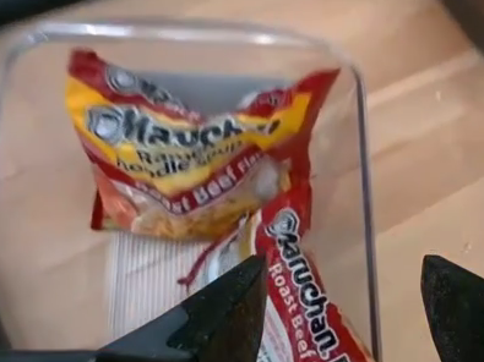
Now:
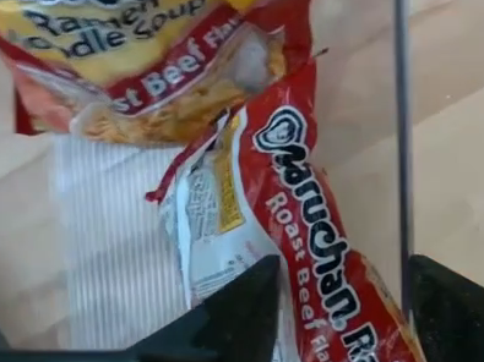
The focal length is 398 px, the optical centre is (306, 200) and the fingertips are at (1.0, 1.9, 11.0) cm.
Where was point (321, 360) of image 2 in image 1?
out of view
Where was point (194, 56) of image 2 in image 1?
[229, 177]
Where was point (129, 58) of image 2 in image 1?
[188, 177]
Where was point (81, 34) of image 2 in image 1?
[165, 163]
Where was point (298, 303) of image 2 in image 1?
[295, 340]
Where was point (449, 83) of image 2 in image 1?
[407, 200]
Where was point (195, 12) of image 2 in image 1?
[234, 150]
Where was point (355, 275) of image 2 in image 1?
[334, 321]
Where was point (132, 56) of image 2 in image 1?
[190, 176]
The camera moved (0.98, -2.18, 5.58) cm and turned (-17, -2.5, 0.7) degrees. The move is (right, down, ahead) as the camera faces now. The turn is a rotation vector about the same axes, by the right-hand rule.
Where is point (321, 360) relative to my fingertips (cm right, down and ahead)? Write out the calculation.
In image 1: out of view, so can't triangulate
Depth by eye ~ 9.4 cm
Right of the camera = (x - centre x) * depth / focal length = (321 - 306) * 9.4 / 398 = 0.4 cm
Down from the camera = (y - centre y) * depth / focal length = (360 - 200) * 9.4 / 398 = 3.8 cm
Offset = (right, down, depth) - fingertips = (0.4, 3.8, 9.4) - (1.0, 1.9, 11.0) = (-0.6, 1.9, -1.6) cm
Is that point where the fingertips would close? maybe
